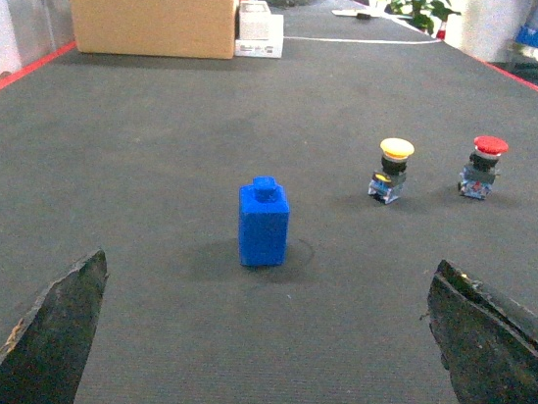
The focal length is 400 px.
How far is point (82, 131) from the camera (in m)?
0.699
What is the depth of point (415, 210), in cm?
50.7
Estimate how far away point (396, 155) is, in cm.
48.3
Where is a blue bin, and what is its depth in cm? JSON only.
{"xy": [264, 207], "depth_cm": 37.9}
